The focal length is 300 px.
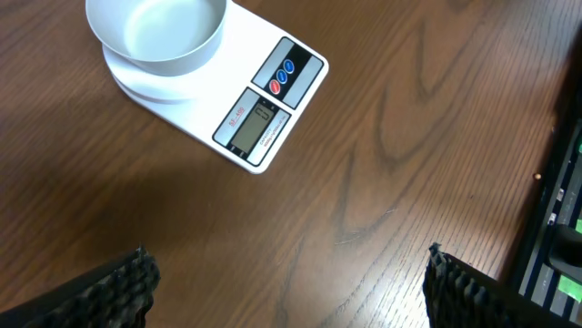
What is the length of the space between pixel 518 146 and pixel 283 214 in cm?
28.3

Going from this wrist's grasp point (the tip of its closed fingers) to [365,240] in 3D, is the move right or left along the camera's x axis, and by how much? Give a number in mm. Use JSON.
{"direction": "right", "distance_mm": 74}

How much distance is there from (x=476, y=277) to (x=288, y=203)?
23.3 cm

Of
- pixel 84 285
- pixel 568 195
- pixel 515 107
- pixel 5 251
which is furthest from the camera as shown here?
pixel 515 107

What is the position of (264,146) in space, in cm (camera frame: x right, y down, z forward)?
(-3.0, -1.8, 30.1)

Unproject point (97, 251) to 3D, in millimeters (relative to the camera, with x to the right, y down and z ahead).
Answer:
(-187, 84, 280)

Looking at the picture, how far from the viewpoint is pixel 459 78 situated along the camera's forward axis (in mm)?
354

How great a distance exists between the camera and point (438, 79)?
35.2 cm

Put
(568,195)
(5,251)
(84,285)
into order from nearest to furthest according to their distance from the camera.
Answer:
(84,285)
(5,251)
(568,195)

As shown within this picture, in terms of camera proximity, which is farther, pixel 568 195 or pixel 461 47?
pixel 461 47

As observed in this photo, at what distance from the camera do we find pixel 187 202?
29.7 cm

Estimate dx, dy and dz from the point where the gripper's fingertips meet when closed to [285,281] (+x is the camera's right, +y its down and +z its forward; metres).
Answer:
(-0.007, 0.080, 0.191)

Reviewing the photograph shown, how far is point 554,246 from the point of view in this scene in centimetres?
29.0

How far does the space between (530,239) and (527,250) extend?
1.2 centimetres

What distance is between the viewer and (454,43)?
14.40 inches

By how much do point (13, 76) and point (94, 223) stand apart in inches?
7.42

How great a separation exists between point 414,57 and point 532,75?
152mm

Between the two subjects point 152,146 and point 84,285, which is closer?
point 84,285

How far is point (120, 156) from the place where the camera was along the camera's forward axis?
30.3 cm

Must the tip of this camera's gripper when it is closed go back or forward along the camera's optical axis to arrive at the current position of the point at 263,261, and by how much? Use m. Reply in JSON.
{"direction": "forward", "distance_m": 0.194}

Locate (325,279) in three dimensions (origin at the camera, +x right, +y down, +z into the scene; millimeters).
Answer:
(31, 113, 289)

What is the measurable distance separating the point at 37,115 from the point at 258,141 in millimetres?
235

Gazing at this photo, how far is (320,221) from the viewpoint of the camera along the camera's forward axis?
30.2cm

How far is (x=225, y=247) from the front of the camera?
289 millimetres

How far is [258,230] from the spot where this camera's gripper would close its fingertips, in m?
0.206

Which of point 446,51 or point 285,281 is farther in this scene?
point 446,51

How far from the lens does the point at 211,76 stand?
0.295m
